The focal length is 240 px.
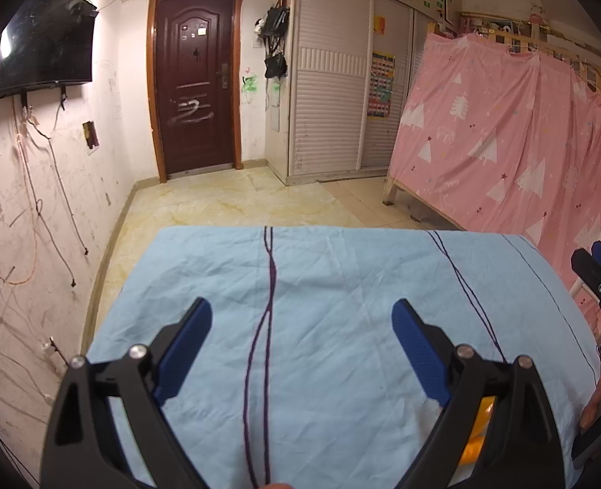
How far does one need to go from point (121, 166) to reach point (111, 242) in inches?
32.21

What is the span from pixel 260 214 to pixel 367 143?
1.332 m

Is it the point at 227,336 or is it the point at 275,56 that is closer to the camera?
the point at 227,336

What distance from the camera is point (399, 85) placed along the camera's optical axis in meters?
1.945

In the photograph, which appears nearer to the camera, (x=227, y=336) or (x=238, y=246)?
(x=227, y=336)

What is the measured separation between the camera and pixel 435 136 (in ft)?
4.417

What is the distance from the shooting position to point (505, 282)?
0.704 feet

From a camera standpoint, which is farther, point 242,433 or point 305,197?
point 305,197

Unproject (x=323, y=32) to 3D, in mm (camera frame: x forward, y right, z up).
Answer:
(1370, 185, 1681)

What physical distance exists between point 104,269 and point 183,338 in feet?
5.098

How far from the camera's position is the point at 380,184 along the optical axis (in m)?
2.281

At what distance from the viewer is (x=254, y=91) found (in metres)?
2.004

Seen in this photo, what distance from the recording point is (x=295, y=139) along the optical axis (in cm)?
189.3

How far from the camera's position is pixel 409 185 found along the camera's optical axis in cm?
164.0

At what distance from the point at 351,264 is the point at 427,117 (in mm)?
1672

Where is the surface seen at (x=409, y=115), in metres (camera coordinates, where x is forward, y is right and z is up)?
(1.477, 0.804, 0.951)

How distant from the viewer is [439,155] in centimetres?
135.4

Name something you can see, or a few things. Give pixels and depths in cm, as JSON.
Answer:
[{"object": "table", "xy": [336, 274], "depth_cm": 21.8}]
